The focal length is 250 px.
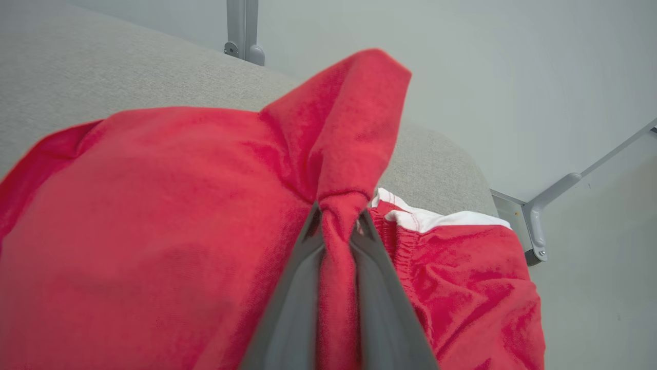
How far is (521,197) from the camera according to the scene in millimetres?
781

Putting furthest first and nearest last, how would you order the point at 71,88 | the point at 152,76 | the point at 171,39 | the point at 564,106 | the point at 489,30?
the point at 564,106 > the point at 489,30 > the point at 171,39 > the point at 152,76 > the point at 71,88

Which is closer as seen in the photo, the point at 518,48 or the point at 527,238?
the point at 518,48

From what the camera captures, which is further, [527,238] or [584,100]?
[527,238]

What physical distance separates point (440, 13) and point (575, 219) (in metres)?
0.776

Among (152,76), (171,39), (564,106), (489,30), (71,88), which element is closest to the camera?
(71,88)

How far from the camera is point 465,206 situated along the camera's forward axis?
0.939 ft

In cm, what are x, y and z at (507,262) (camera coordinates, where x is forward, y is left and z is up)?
(18.8, -13.6, -6.0)

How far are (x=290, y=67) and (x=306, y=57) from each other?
5.2 cm

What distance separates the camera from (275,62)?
2.171 feet

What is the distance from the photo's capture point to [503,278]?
7.10 inches

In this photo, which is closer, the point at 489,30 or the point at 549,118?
the point at 489,30

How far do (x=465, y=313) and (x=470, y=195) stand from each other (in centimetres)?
18.7

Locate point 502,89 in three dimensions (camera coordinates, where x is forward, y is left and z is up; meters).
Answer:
(0.577, -0.405, 0.218)

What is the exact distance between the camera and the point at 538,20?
472 mm

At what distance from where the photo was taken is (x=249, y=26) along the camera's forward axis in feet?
1.997

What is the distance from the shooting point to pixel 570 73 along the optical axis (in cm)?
51.9

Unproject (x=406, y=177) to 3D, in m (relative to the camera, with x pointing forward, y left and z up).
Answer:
(0.284, -0.088, 0.007)

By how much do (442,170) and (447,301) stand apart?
19.6 centimetres

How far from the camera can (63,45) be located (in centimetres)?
26.7

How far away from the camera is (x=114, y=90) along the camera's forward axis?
241mm

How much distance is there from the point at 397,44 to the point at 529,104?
343 millimetres

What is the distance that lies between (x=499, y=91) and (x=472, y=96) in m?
0.056
